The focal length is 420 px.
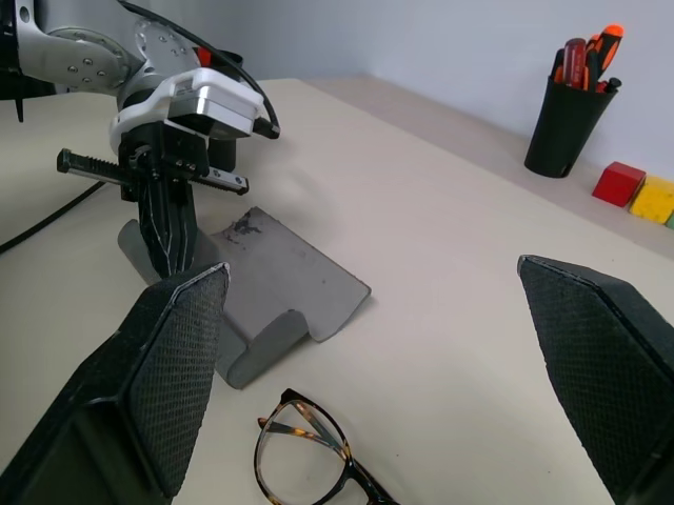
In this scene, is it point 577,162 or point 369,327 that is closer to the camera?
point 369,327

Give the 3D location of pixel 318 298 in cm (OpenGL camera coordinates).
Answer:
(-1.1, -3.1, -29.7)

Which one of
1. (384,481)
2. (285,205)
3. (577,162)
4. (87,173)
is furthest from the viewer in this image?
(577,162)

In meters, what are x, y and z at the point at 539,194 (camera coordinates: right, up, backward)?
(0.252, 0.074, -0.509)

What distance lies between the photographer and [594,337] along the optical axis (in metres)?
0.072

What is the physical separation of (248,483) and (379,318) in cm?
13.9

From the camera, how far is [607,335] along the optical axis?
6.9cm

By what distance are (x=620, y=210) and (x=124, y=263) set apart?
536 millimetres

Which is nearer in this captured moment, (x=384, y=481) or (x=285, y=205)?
(x=384, y=481)

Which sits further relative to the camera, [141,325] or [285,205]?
[285,205]

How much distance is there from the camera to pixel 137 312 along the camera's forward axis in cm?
6.9

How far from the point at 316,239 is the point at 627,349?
310 mm

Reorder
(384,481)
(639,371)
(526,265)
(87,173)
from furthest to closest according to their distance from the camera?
(87,173)
(384,481)
(526,265)
(639,371)

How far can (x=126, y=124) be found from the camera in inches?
10.37

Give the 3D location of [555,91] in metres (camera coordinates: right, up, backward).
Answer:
(0.270, 0.200, -0.505)

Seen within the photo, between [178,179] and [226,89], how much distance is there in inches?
2.87

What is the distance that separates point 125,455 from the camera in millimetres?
60

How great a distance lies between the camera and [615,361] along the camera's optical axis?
0.067 m

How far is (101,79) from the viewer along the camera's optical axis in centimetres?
27.5

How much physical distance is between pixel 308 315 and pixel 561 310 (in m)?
0.216

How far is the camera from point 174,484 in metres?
0.069

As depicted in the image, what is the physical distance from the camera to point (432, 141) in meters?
0.621

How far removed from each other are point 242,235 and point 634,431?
31.3 cm
